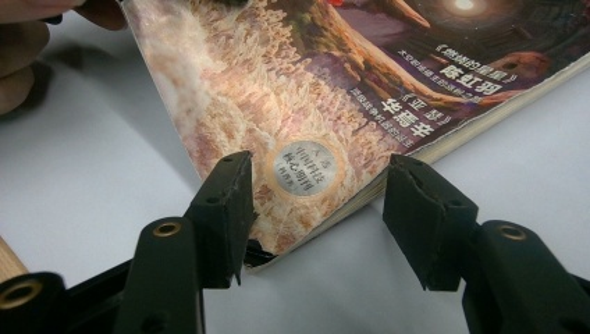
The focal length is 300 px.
camera depth of the surface at (220,93): 14 centimeters
distance from camera to the magazine at (313,89): 14 centimeters
measured depth of the surface at (63,118): 14 centimeters
